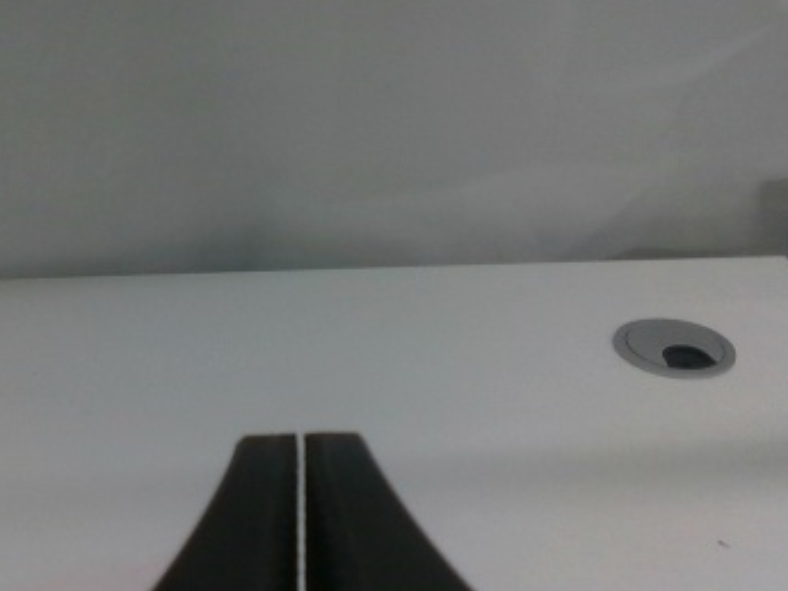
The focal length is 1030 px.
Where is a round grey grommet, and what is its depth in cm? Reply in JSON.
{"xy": [681, 350], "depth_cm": 51.0}
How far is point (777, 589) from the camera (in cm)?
36.1
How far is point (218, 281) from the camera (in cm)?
59.1
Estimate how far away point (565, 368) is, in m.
0.50
